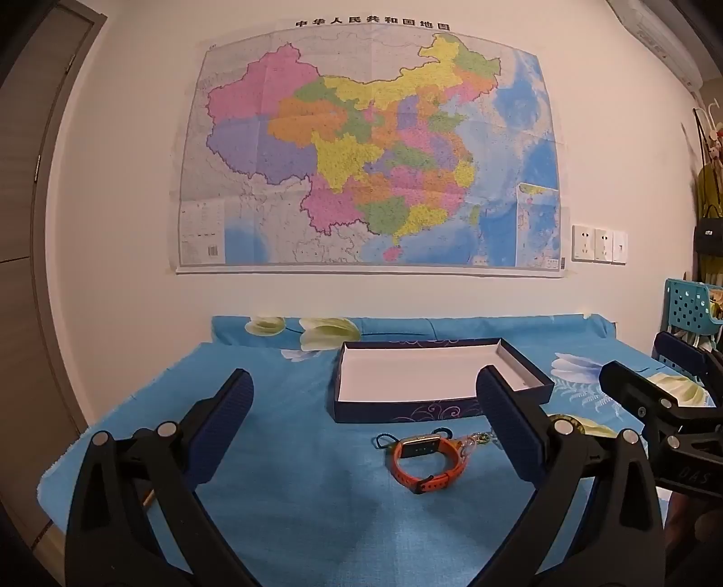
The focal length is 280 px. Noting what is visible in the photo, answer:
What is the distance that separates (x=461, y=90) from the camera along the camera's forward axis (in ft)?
1.566

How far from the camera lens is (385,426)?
29.8 cm

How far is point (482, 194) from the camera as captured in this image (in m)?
0.522

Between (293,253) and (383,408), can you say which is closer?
(383,408)

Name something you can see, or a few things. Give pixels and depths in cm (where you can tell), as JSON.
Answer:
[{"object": "large map", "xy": [371, 148], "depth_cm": 50.7}, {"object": "orange smartwatch", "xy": [423, 458], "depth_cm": 24.3}, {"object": "shallow dark blue box", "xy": [406, 413], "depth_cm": 30.1}, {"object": "door", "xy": [28, 270]}, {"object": "table", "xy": [293, 520], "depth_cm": 16.2}]

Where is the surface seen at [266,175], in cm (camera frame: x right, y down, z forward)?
(-20.4, -24.2, 52.2)

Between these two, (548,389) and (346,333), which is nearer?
(548,389)

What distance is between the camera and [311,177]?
0.522 meters

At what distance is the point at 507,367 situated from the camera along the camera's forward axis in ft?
1.398

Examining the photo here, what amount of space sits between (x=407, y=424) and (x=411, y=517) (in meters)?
0.134

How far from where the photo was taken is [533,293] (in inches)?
22.11

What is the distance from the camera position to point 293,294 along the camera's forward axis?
566 mm

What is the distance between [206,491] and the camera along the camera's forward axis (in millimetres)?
171

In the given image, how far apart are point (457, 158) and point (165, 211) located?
0.687m

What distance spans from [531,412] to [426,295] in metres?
0.502

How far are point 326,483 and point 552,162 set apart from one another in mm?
750

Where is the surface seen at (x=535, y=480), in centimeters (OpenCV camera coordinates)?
(4.8, 5.4, 5.3)
